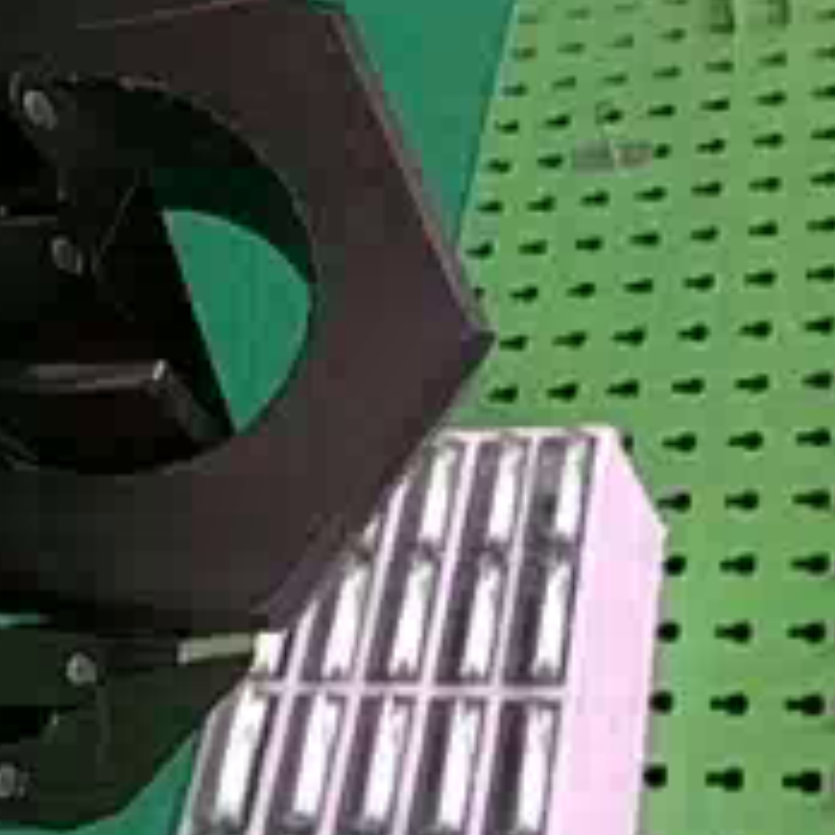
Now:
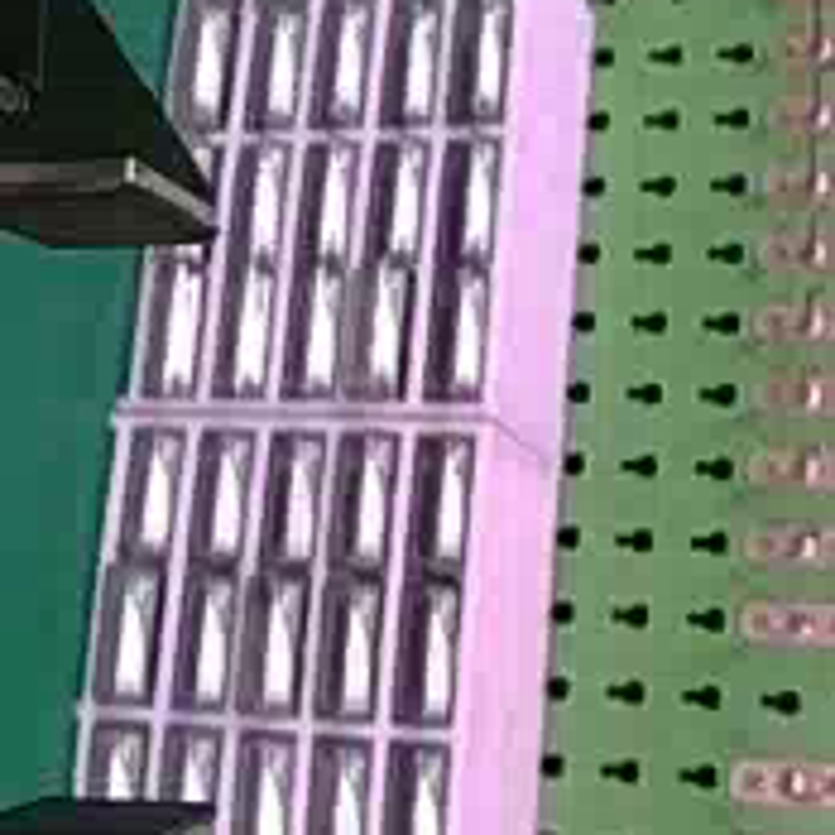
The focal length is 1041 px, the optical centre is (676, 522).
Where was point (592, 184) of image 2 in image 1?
[659, 699]
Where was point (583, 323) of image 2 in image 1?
out of view
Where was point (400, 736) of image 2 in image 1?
out of view
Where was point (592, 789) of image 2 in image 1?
out of view
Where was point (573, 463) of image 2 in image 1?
out of view
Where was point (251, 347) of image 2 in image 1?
out of view
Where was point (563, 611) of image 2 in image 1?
out of view
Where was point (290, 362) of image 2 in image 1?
out of view
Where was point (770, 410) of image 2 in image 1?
out of view
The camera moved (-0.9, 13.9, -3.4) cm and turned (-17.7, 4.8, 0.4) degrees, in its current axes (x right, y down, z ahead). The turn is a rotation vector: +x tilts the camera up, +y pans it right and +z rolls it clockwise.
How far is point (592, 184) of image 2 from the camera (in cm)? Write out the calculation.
Match in image 1: (659, 699)
Lens distortion: small
Corrected for the turn = (659, 699) rotated by (17.7, -4.8, -0.4) degrees = (571, 375)
Parallax in y = 375 - 184 = 191 px
Pixels from centre = 375 - 522 = -147 px
Depth = (focal length * move down - pixels from centre * move ahead) / parallax = (1041 * 13.9 - (-147) * (-3.4)) / 191 = (14469.9 - 499.8) / 191 = 13970.1 / 191 = 73.1 cm
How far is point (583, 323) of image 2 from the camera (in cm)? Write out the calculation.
Match in image 1: out of view, so can't triangulate
Depth by eye: about 72.4 cm
